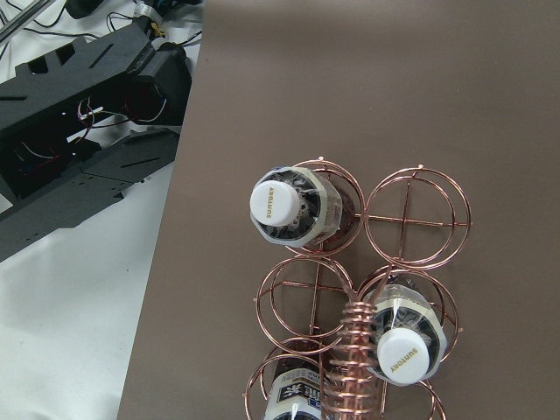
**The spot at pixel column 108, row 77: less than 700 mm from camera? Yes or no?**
Yes.

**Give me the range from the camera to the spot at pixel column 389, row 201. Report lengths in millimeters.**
The depth is 461 mm.

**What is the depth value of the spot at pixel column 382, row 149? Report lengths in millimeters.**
I'd say 465 mm.

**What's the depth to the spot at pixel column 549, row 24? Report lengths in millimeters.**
It's about 436 mm away.

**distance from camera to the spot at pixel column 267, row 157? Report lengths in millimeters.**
Around 490 mm.

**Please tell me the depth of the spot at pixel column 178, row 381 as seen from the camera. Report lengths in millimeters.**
The depth is 499 mm.

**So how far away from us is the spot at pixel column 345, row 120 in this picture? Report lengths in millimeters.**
Roughly 475 mm.

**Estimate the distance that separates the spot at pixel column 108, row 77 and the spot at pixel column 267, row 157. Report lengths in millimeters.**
It's about 205 mm.

